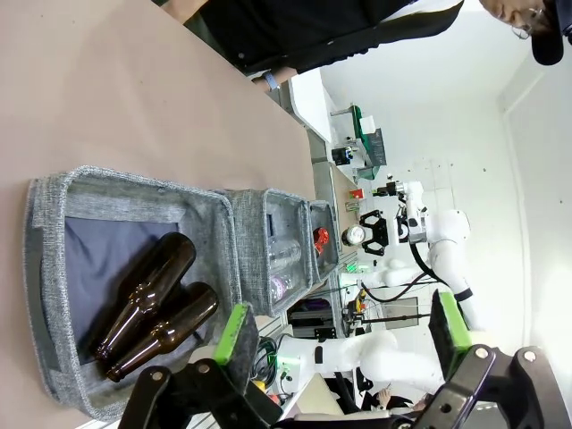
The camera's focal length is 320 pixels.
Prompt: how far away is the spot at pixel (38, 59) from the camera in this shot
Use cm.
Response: About 24.9cm.

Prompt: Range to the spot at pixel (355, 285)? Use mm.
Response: About 2057mm.

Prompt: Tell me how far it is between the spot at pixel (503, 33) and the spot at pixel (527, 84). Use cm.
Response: About 68.3cm.

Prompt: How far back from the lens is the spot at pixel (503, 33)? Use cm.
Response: About 187.2cm.

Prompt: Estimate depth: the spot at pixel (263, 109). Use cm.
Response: About 84.3cm.

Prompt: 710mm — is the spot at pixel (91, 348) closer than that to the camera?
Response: Yep.

